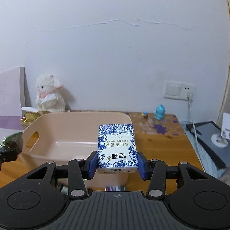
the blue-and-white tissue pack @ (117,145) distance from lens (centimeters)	13.6
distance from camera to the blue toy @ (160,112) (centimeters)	57.6
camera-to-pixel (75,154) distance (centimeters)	39.3
